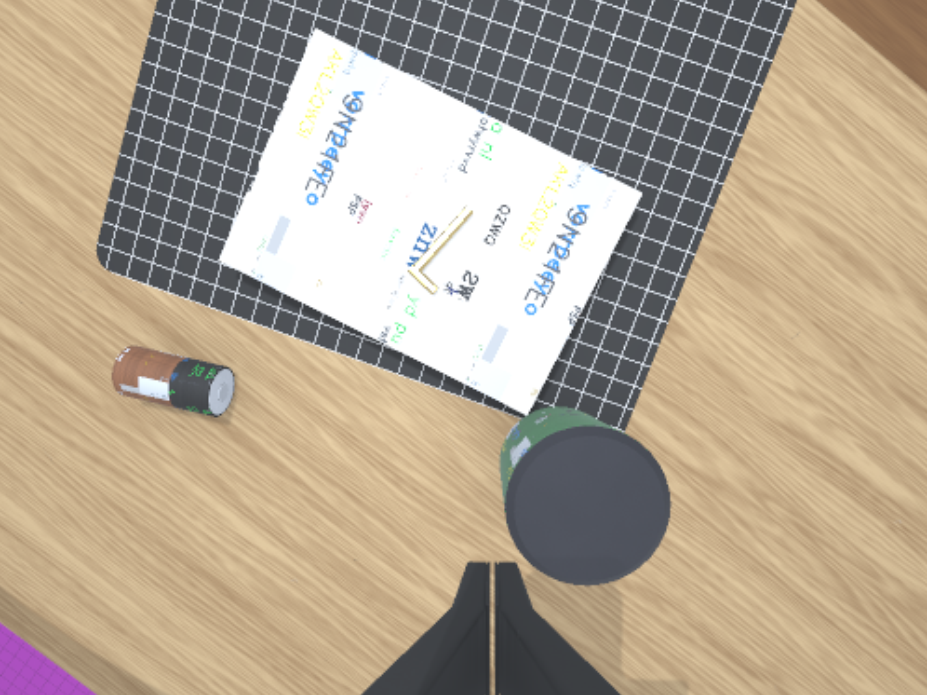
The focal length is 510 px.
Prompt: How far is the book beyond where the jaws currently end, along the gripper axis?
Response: About 173 mm

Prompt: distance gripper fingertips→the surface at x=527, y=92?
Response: About 305 mm

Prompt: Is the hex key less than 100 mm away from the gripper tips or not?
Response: No

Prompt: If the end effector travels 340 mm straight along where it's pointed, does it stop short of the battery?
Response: No

